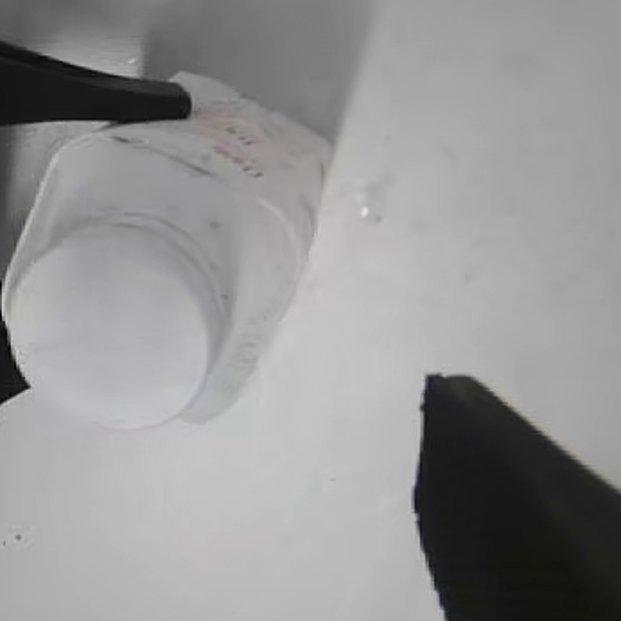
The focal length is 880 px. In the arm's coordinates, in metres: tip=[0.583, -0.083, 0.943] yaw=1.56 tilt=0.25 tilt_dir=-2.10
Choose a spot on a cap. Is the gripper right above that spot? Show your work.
Cap: pixel (113, 320)
Going straight down, the gripper lands at: (263, 294)
Offset right in the image ≈ -0.024 m
Offset up in the image ≈ 0.002 m
Image right, in the arm's axes = (cos(yaw), sin(yaw)) = (cos(1.56), sin(1.56)) = (0.011, 1.000)
Image up, in the arm's axes = (-sin(yaw), cos(yaw)) = (-1.000, 0.011)
Move = offset right × image right + offset up × image up = -0.024 × (0.011, 1.000) + 0.002 × (-1.000, 0.011) = (-0.002, -0.024) m
New position = tip + move = (0.583, -0.083) + (-0.002, -0.024) = (0.581, -0.107) m
Distance to move = √((-0.002)² + (-0.024)²) = 0.024 m
Lined up (within 0.02 m)? 0.024 ≥ 0.02, so no
